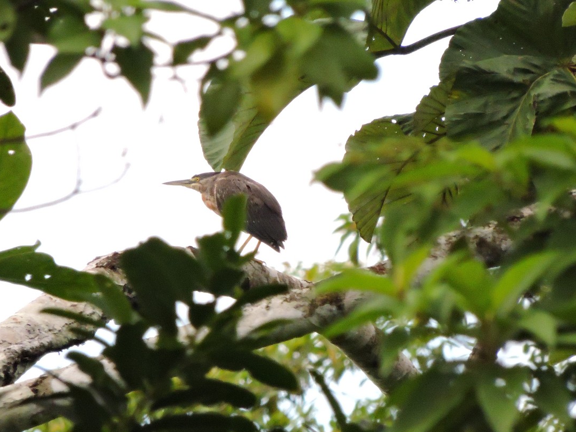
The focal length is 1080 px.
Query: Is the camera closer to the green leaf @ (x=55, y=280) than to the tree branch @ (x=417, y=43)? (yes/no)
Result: Yes
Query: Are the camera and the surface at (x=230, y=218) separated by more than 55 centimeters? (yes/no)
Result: Yes
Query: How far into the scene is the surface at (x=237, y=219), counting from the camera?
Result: Approx. 90.0 centimeters
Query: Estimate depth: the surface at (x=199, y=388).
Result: Approx. 89.3 centimeters
